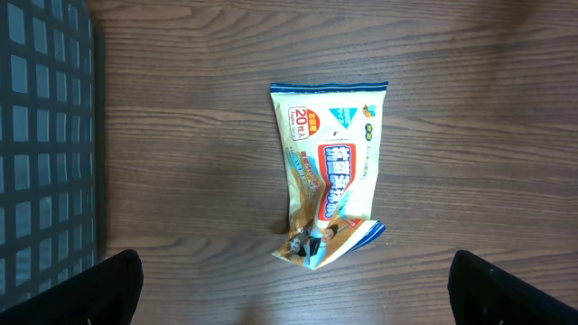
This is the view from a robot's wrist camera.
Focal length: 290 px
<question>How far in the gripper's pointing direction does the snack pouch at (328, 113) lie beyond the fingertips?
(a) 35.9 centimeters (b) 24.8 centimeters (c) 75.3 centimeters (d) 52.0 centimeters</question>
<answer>b</answer>
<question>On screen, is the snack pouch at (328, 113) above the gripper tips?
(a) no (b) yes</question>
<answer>b</answer>
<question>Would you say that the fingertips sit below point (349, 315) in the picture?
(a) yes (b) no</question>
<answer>b</answer>
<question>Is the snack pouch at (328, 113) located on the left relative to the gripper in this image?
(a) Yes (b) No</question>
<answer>b</answer>
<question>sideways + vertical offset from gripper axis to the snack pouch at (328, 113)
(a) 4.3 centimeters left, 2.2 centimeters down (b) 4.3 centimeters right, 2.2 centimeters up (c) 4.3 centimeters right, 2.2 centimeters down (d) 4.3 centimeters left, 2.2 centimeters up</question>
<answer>c</answer>
